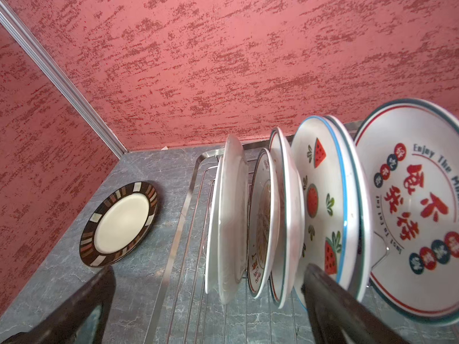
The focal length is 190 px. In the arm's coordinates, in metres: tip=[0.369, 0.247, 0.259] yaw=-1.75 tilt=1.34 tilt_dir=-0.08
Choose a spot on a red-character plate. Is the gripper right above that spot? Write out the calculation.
Red-character plate: at (422, 205)
Where the gripper would land: below the image
Error right in the image ~ 0.172 m
Error up in the image ~ 0.076 m
Image right, in the arm's axes = (cos(yaw), sin(yaw)) = (cos(-1.75), sin(-1.75)) = (-0.178, -0.984)
Image up, in the arm's axes = (-sin(yaw), cos(yaw)) = (0.984, -0.178)
Move = error right * image right + error up * image up = 0.172 * (-0.178, -0.984) + 0.076 * (0.984, -0.178) = (0.044, -0.183) m
Goal = tip + move = (0.369, 0.247) + (0.044, -0.183) = (0.413, 0.064) m
Distance to move = sqrt(0.044**2 + (-0.183)**2) = 0.188 m
Lined up (within 0.02 m)? 0.188 >= 0.02, so no
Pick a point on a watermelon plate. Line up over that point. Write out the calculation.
Watermelon plate: at (319, 208)
Where the gripper would land: below the image
Error right in the image ~ 0.089 m
Error up in the image ~ 0.097 m
Image right, in the arm's axes = (cos(yaw), sin(yaw)) = (cos(-1.75), sin(-1.75)) = (-0.178, -0.984)
Image up, in the arm's axes = (-sin(yaw), cos(yaw)) = (0.984, -0.178)
Move = error right * image right + error up * image up = 0.089 * (-0.178, -0.984) + 0.097 * (0.984, -0.178) = (0.080, -0.105) m
Goal = tip + move = (0.369, 0.247) + (0.080, -0.105) = (0.449, 0.142) m
Distance to move = sqrt(0.080**2 + (-0.105)**2) = 0.132 m
Lined up before the move (within 0.02 m)? 0.132 >= 0.02, so no
